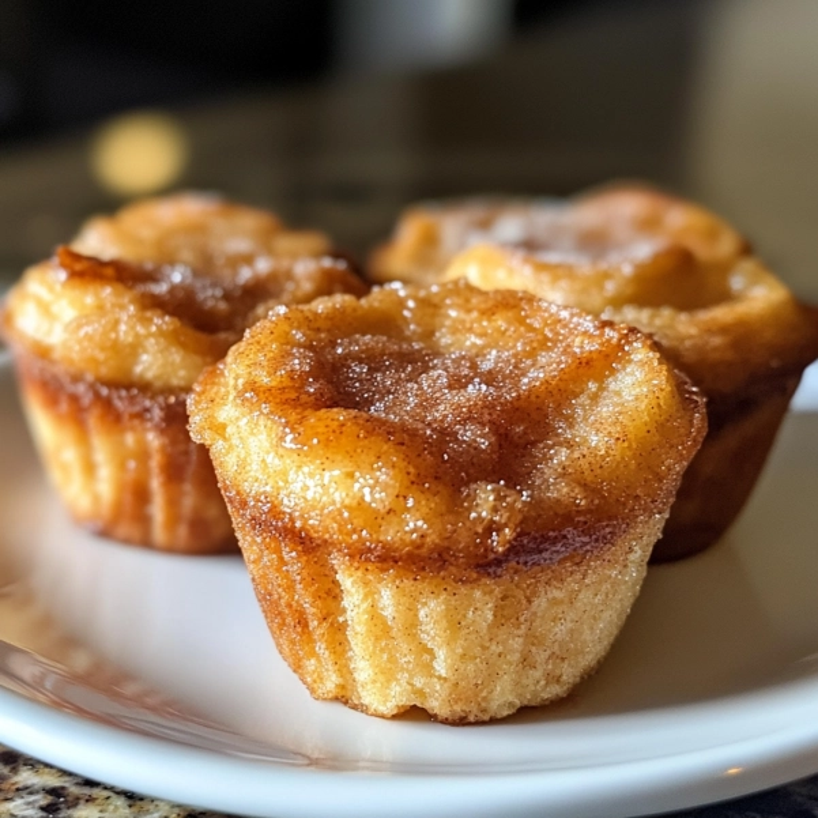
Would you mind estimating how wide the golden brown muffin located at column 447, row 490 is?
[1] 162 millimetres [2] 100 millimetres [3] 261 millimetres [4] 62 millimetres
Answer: [4] 62 millimetres
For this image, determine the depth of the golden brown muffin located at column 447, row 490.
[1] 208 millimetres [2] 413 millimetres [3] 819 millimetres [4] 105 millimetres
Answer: [1] 208 millimetres
